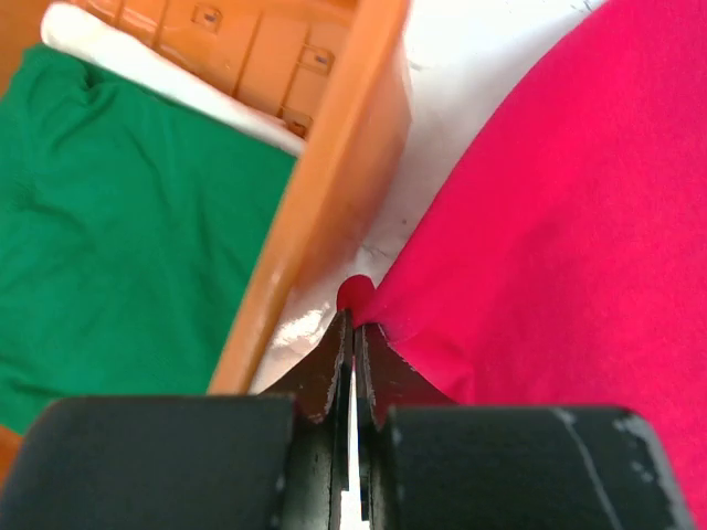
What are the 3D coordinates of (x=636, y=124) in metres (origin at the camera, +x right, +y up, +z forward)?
(0.136, 0.070, 0.210)

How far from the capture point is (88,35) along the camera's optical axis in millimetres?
251

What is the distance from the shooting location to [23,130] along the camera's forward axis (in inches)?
9.57

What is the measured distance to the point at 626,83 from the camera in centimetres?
20.8

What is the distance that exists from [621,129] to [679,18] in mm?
58

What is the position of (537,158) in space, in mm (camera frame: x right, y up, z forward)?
(86, 52, 209)

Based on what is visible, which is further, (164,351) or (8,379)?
(8,379)

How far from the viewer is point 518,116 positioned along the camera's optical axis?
0.665 feet

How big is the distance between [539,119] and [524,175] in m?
0.027

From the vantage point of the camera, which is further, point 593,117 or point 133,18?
point 133,18

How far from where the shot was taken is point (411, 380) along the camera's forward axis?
0.290 feet

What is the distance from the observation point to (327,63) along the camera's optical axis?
24.4cm

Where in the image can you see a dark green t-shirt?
(123, 211)

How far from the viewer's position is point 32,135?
0.243m

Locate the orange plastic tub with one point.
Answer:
(333, 188)

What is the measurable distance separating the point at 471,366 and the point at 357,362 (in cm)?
13.5

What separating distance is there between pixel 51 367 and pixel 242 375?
0.691 feet

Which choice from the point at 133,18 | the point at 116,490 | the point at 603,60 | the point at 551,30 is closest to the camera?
the point at 116,490

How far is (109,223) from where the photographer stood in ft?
0.804
